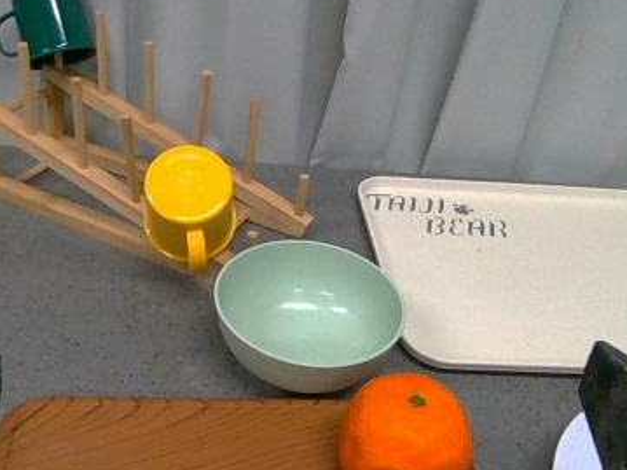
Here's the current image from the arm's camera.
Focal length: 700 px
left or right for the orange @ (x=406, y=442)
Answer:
Right
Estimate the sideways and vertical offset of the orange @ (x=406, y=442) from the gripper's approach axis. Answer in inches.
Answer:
Right 3.5 in; down 8.6 in
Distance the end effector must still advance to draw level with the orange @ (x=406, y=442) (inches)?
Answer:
7.4 in
